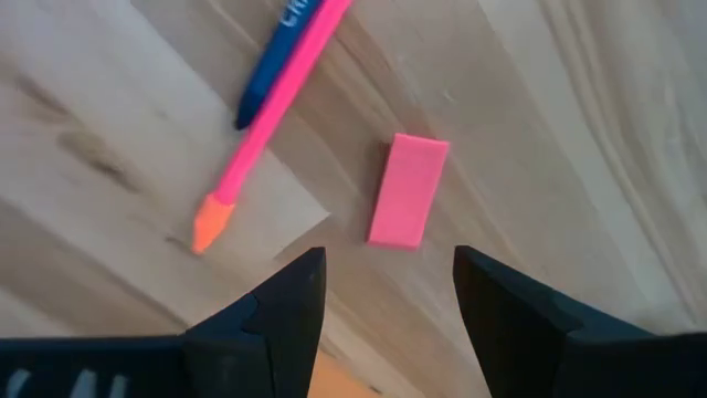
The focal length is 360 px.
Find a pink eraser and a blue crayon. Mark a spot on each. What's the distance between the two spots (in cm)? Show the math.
Pink eraser: at (418, 154), depth ≈ 13.8 cm
Blue crayon: at (251, 103), depth ≈ 12.4 cm
Difference in the image plane ≈ 6.2 cm
Depth difference = 13.8 - 12.4 = 1.4 cm
Distance = √(difference in the image plane² + depth difference²) = √(6.2² + 1.4²) = 6.4 cm
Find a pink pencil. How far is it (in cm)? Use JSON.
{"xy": [219, 202], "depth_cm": 13.8}
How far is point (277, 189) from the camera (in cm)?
14.2
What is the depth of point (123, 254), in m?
0.15
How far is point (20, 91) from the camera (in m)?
0.12
